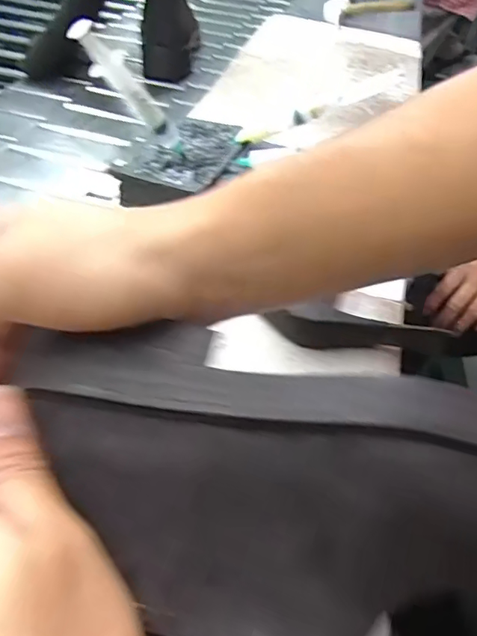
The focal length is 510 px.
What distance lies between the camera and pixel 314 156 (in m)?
0.214

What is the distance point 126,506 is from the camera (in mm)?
177

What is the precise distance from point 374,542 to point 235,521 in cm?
4.8

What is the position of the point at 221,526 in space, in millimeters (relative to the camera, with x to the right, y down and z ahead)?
(-6, 72, 175)

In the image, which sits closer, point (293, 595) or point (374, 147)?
point (293, 595)

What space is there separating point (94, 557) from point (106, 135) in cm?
57.5

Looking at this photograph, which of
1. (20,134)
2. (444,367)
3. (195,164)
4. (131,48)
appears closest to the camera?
(195,164)

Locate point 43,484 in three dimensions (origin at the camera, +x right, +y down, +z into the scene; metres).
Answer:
(-0.064, 0.055, 0.168)

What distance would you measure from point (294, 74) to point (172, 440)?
0.622 metres

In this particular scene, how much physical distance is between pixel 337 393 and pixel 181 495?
67 mm

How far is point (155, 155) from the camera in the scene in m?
0.429

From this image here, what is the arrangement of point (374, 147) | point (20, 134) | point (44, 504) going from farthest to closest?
point (20, 134)
point (374, 147)
point (44, 504)

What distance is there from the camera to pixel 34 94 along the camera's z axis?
27.79 inches

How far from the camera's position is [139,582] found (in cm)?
16.9

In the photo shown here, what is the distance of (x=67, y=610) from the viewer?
139mm

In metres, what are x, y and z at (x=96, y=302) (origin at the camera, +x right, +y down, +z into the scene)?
(-0.052, -0.006, 0.186)

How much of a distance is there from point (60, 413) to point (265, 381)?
0.253ft

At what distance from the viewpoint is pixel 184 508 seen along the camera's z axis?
17.7 centimetres

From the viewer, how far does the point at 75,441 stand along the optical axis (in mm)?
184

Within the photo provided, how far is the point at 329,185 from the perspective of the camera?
0.695 feet

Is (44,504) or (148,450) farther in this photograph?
(148,450)

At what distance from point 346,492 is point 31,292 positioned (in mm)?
131
